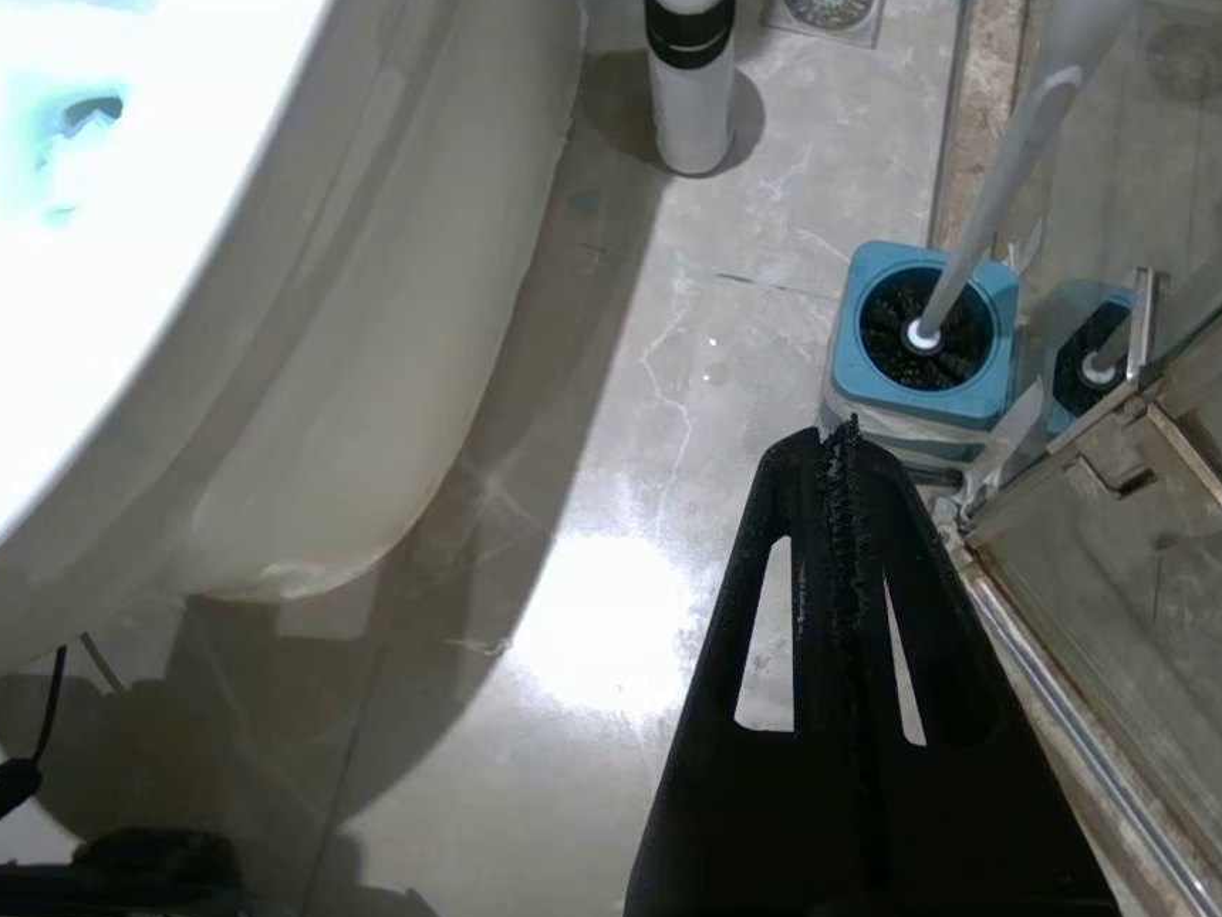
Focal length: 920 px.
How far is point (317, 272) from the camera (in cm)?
35.3
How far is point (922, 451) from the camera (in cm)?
58.1
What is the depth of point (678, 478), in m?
0.685
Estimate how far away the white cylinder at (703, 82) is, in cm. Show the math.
Real size ≈ 5.8 cm
Edges: (651, 84), (733, 82)
Apparent size = √((733 - 651)² + (84 - 82)²) = 82 px
Distance = focal length × real size / apparent size = 920 × 5.8 / 82 = 65.1 cm
